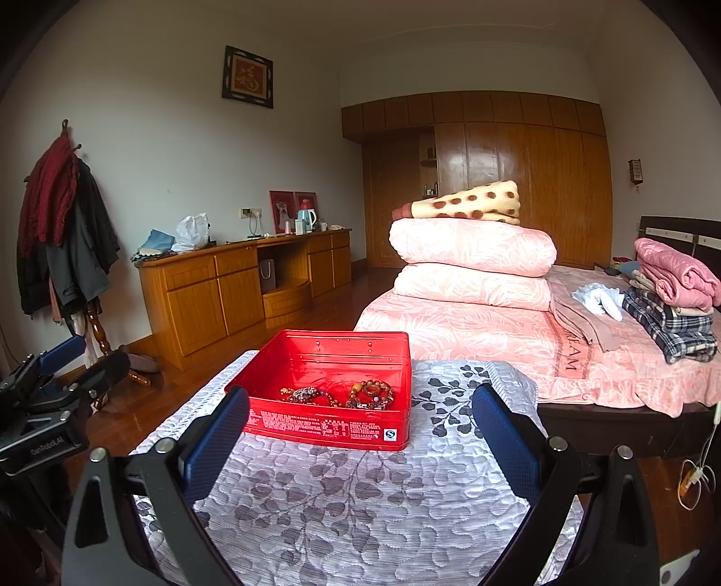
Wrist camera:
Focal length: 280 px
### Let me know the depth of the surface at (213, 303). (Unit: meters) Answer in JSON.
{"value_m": 1.627}

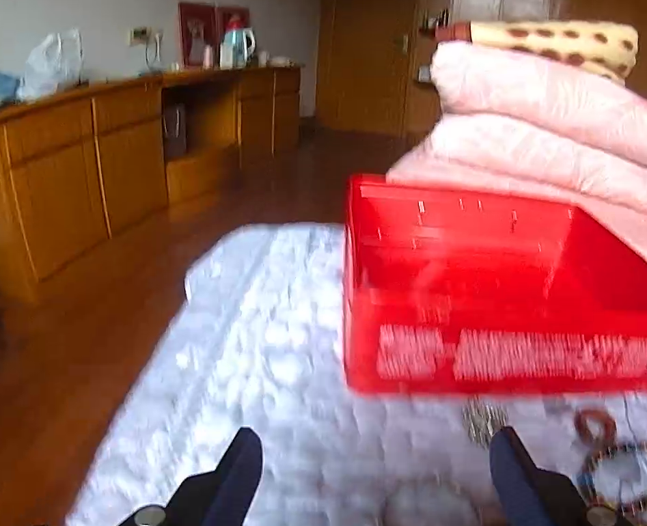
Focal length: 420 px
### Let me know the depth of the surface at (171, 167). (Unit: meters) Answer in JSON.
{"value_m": 1.802}

